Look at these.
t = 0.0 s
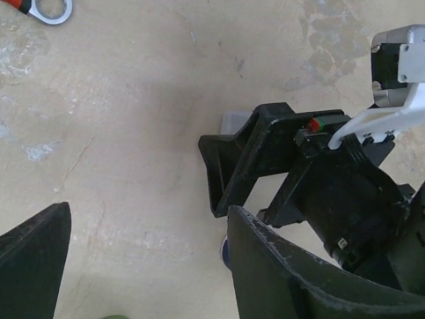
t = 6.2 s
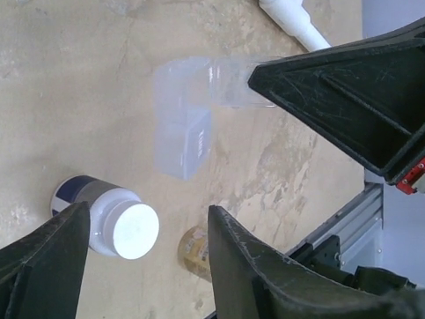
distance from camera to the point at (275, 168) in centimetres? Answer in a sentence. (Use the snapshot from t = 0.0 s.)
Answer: The photo places the point at (275, 168) at a depth of 26.3 cm.
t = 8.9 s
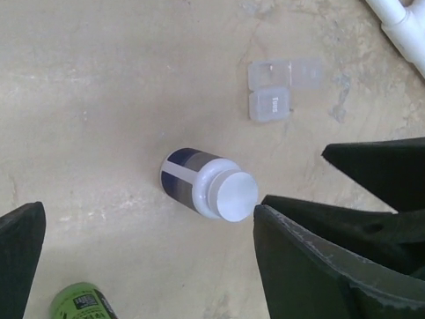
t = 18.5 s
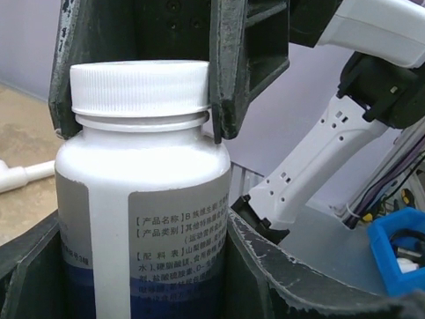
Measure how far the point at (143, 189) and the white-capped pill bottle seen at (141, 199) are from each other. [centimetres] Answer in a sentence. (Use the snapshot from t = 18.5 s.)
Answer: The distance from the point at (143, 189) to the white-capped pill bottle seen at (141, 199) is 0.3 cm.
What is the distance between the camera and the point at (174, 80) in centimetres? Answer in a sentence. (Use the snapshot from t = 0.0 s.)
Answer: The point at (174, 80) has a depth from the camera of 32.8 cm.
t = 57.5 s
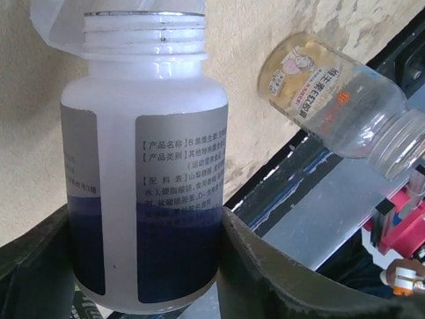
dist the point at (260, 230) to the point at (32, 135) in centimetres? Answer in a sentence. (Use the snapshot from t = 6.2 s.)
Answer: The real-world distance between the point at (260, 230) and the point at (32, 135) is approximately 33.5 cm.
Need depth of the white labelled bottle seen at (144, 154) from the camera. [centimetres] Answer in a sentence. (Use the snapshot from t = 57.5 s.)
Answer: In camera coordinates, the white labelled bottle seen at (144, 154) has a depth of 9.6 cm.
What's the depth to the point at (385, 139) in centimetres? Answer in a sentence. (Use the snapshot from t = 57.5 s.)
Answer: The distance from the camera to the point at (385, 139) is 21.0 cm.
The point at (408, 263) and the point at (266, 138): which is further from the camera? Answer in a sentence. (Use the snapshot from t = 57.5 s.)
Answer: Between the point at (408, 263) and the point at (266, 138), the object deeper in the scene is the point at (408, 263).
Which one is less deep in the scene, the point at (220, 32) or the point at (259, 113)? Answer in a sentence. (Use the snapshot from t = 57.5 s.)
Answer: For the point at (220, 32) versus the point at (259, 113), closer to the camera is the point at (220, 32).
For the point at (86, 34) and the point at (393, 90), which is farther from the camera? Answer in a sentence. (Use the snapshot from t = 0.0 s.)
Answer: Of the two, the point at (86, 34) and the point at (393, 90), the farther is the point at (86, 34).
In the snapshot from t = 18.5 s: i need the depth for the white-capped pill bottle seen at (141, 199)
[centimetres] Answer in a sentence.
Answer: The white-capped pill bottle seen at (141, 199) has a depth from the camera of 8.8 cm.
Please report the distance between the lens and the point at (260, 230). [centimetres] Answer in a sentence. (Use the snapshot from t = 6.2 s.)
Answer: Along the camera's viewing axis, the point at (260, 230) is 52.2 cm out.
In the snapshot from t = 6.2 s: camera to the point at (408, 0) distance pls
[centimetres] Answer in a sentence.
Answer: The point at (408, 0) lies at roughly 66.7 cm from the camera.
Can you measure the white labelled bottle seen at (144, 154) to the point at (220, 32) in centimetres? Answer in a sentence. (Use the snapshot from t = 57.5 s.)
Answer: As the crow flies, the white labelled bottle seen at (144, 154) to the point at (220, 32) is 12.2 cm.
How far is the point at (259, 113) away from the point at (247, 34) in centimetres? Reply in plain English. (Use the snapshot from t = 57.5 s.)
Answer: Straight-line distance, the point at (259, 113) to the point at (247, 34): 7.7 cm.
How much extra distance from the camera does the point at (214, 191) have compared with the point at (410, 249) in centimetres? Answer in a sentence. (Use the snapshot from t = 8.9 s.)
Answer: The point at (214, 191) is farther from the camera than the point at (410, 249) by 10.9 cm.
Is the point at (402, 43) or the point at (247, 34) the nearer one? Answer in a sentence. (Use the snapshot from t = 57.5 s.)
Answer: From the camera's viewpoint, the closer of the point at (402, 43) and the point at (247, 34) is the point at (247, 34).
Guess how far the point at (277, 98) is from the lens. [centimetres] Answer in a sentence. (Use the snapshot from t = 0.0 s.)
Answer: The z-distance from the camera to the point at (277, 98) is 38.1 cm.
